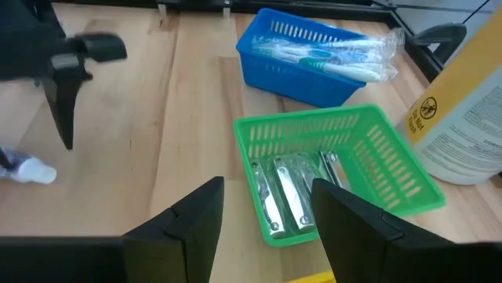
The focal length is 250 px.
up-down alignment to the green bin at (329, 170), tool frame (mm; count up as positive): -62
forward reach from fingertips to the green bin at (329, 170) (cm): 13.9
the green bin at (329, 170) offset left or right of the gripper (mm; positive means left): -73
